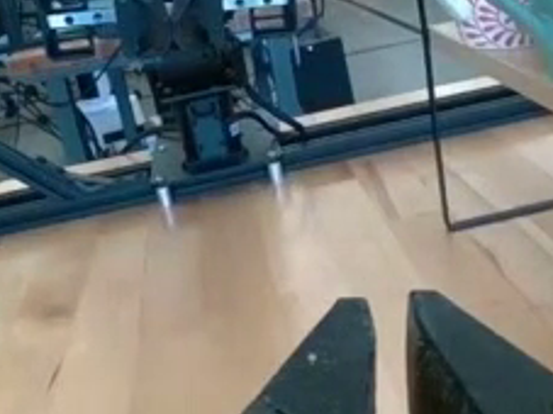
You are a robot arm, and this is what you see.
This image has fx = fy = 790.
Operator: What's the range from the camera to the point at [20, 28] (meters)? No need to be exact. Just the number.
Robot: 2.27
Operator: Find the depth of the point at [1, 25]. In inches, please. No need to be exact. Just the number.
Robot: 92
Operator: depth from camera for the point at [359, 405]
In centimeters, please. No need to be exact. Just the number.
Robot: 7
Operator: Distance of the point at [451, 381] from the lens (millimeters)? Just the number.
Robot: 79
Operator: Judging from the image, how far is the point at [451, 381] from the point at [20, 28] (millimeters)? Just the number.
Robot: 2375
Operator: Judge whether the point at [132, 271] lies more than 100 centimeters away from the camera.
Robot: No.
